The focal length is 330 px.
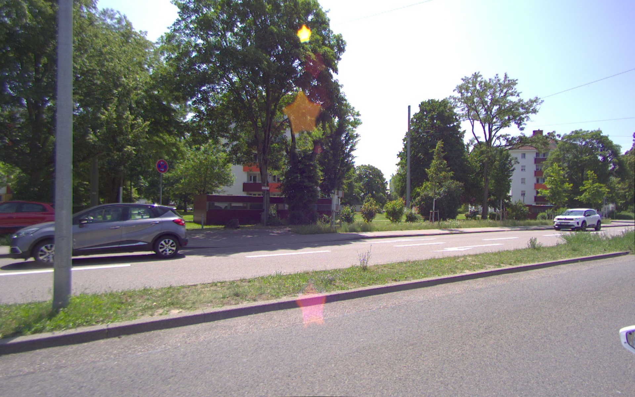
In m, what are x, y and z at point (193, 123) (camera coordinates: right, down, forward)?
(-7.87, -4.63, 20.31)

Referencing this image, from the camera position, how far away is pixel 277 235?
51.8 ft

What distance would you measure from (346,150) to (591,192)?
37297 millimetres

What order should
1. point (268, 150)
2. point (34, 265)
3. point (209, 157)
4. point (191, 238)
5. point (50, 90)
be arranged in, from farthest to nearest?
point (209, 157)
point (268, 150)
point (191, 238)
point (34, 265)
point (50, 90)

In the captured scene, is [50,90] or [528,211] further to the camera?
[528,211]

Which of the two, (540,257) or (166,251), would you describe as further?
(166,251)

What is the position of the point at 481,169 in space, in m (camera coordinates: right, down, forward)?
(21.01, -3.90, 42.38)

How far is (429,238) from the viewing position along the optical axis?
605 inches

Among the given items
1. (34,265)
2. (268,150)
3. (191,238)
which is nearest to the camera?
(34,265)

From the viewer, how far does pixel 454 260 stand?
26.1 ft

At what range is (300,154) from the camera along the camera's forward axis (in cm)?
2517

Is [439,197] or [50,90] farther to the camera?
[439,197]

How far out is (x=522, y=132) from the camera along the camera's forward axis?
118 feet

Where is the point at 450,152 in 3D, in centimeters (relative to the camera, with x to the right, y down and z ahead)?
(1397, -499, 3488)

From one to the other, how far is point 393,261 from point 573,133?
57.9 meters

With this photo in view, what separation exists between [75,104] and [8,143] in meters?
3.45

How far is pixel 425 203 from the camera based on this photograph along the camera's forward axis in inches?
1269

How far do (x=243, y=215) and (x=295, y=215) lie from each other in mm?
4783

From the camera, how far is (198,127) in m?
20.4

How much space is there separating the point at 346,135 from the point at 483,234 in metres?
9.40

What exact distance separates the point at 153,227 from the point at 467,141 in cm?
4263

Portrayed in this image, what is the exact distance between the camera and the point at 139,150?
1475 cm

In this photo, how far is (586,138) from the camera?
5103 centimetres
